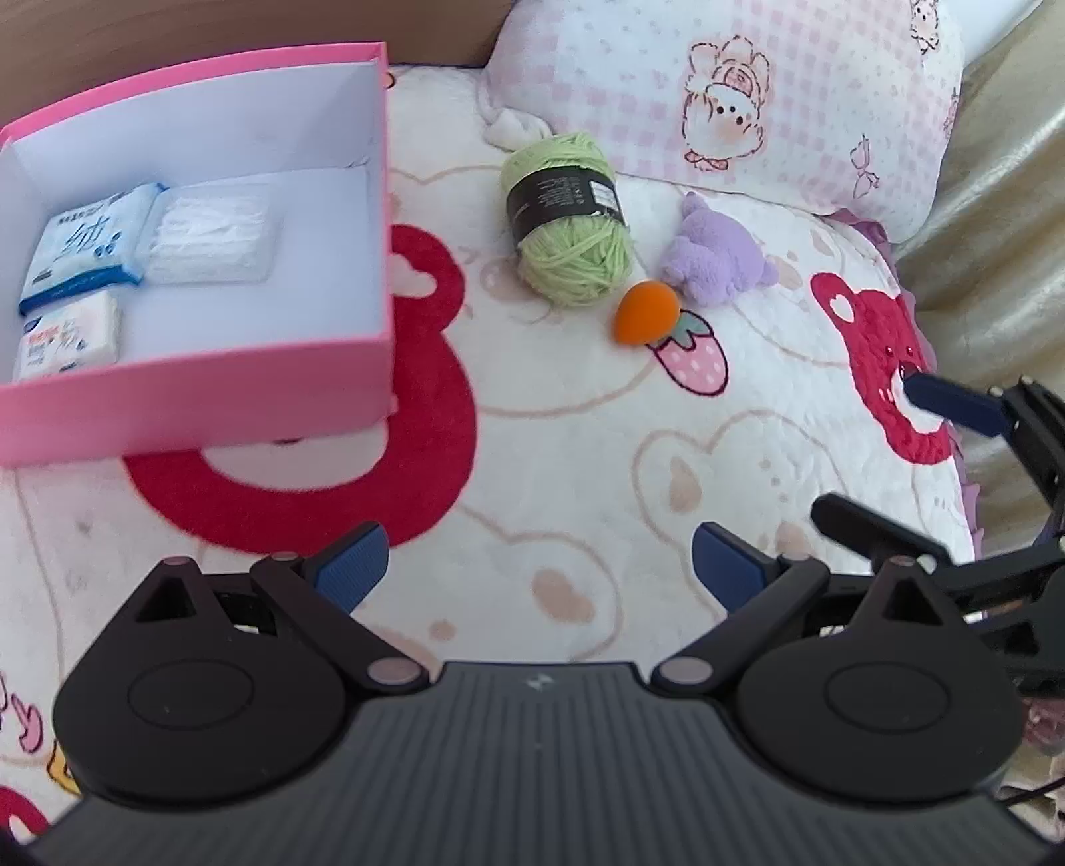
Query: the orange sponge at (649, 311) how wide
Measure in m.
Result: The span of the orange sponge at (649, 311) from edge to edge is 0.039 m.
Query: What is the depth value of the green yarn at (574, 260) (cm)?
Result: Measured from the camera, the green yarn at (574, 260) is 27.6 cm away.
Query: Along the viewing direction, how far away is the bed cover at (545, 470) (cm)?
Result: The bed cover at (545, 470) sits 28.4 cm from the camera.
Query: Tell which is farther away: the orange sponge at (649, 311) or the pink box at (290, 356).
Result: Checking the orange sponge at (649, 311) against the pink box at (290, 356), the farther from the camera turns out to be the orange sponge.
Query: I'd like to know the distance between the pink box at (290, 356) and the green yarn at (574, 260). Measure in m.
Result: Taking depth into account, the pink box at (290, 356) and the green yarn at (574, 260) are 0.172 m apart.
